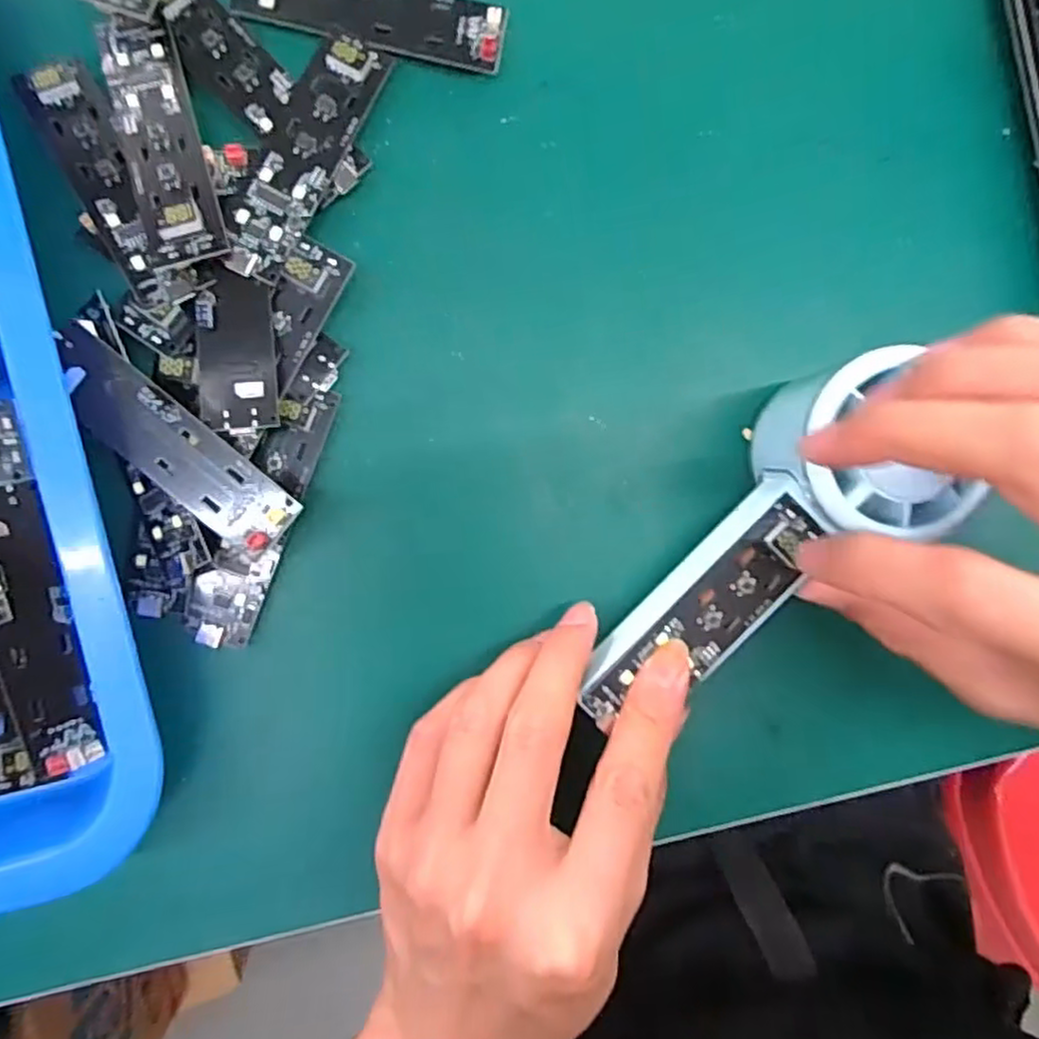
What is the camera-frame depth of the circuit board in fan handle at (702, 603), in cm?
21.8
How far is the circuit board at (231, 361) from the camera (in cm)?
22.0
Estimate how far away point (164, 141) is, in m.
0.21
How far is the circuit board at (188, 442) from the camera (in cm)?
21.5
